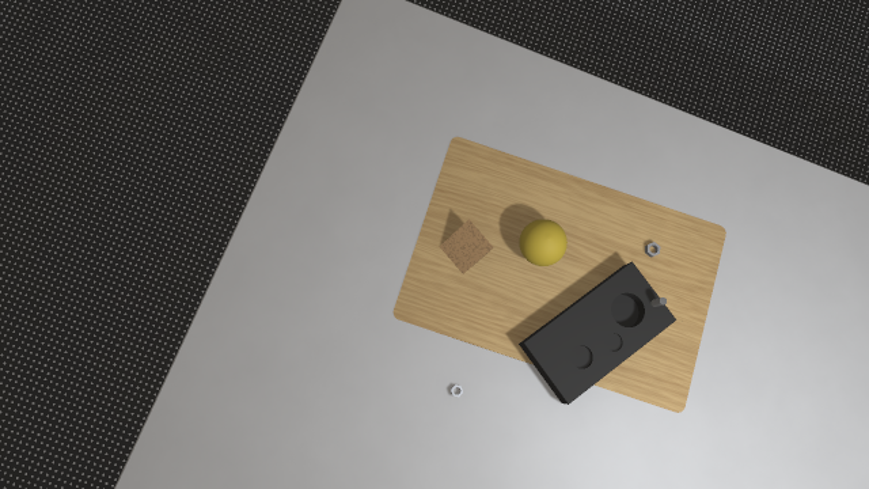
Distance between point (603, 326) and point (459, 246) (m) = 0.19
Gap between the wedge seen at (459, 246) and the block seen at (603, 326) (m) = 0.11
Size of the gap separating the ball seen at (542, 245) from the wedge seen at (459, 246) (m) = 0.03
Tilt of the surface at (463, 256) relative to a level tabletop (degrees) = 34
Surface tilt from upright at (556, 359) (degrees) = 90
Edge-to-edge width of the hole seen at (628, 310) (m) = 0.04
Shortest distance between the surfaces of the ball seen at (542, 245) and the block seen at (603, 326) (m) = 0.05
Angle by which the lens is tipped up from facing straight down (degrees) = 12
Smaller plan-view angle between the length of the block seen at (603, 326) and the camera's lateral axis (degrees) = 36
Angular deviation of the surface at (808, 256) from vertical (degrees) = 90
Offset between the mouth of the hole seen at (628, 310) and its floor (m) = 0.02
